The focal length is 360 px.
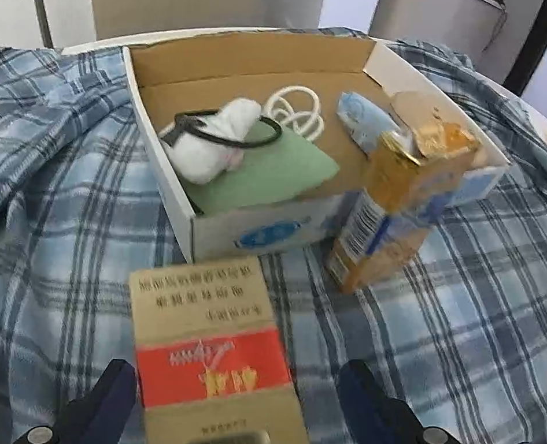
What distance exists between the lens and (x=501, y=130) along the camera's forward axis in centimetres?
31.1

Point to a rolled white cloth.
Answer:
[200,160]

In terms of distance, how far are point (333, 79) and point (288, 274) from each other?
0.730ft

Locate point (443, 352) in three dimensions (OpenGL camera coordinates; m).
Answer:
(0.091, -0.065, -0.162)

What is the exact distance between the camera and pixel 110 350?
0.443ft

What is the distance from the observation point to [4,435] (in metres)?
0.094

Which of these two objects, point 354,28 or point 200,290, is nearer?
point 200,290

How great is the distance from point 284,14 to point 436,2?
668mm

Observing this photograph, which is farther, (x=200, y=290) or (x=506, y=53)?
(x=506, y=53)

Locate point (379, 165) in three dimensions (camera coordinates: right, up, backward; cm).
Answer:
(3.8, 2.1, -12.4)

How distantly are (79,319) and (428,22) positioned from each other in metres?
1.671

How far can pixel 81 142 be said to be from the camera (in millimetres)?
211

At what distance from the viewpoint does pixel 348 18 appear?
1196 millimetres

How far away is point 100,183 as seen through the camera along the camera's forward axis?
190 millimetres

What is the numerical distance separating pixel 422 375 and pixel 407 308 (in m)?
0.037

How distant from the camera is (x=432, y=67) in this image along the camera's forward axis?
1.167 feet

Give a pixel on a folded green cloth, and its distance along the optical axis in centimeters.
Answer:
(267, 176), 16.6 centimeters

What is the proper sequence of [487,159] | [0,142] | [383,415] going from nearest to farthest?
1. [383,415]
2. [0,142]
3. [487,159]

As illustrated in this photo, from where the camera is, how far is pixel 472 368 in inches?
6.22
